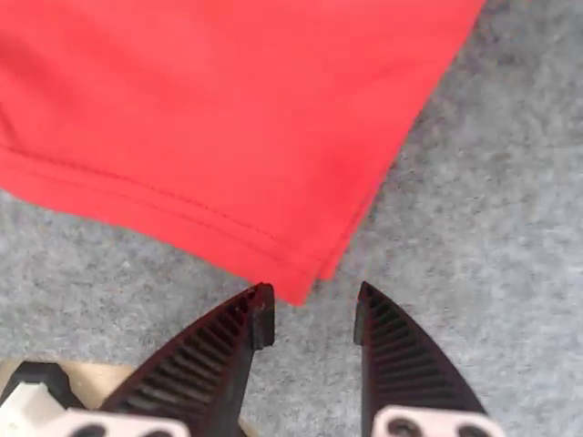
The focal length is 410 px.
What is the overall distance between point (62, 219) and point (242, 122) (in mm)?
69

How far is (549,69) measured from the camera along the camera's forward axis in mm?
120

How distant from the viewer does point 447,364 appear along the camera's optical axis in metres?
0.092

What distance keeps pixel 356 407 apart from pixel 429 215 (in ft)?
0.277

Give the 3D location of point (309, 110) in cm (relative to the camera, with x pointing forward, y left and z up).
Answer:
(12.5, -0.3, 3.3)

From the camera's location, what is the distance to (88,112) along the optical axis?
0.414 feet

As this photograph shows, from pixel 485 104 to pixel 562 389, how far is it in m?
0.123

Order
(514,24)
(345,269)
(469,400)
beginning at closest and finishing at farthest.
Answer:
(469,400) < (514,24) < (345,269)

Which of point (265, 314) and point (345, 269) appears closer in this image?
point (265, 314)

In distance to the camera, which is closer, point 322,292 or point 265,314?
point 265,314

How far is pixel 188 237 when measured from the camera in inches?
5.49

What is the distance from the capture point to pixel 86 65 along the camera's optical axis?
0.122 metres

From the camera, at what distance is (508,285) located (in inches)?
5.81

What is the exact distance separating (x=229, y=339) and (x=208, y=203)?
0.050m

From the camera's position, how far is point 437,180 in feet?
0.437

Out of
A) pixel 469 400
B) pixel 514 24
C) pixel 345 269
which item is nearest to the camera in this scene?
pixel 469 400

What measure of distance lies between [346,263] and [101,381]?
10.6cm

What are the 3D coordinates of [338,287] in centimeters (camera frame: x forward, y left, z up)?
(14.6, -1.4, -2.4)

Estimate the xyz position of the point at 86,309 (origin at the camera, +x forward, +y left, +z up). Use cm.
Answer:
(15.1, 7.8, -3.3)

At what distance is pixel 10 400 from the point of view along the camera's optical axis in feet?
0.473

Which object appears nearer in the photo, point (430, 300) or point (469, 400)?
point (469, 400)

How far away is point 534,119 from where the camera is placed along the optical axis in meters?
0.126
